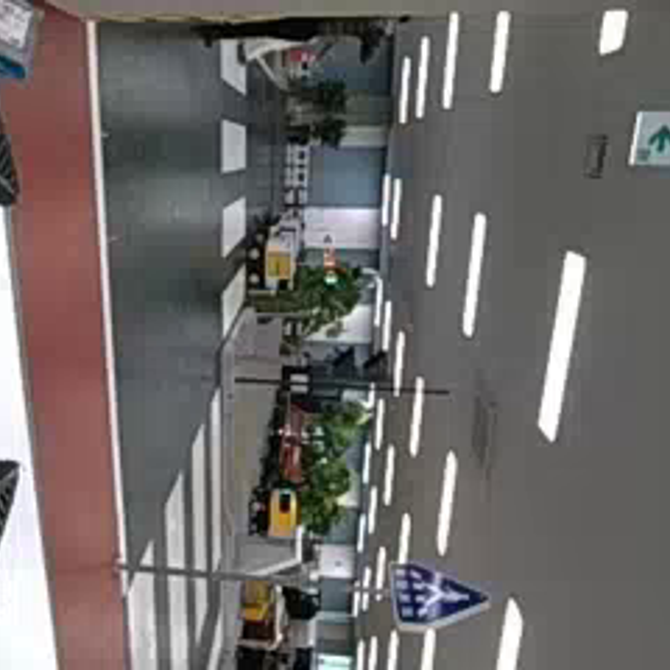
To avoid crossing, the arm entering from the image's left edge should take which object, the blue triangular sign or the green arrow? The blue triangular sign.
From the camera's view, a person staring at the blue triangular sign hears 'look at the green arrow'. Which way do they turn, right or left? Right.
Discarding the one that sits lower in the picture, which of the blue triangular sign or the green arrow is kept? The green arrow.
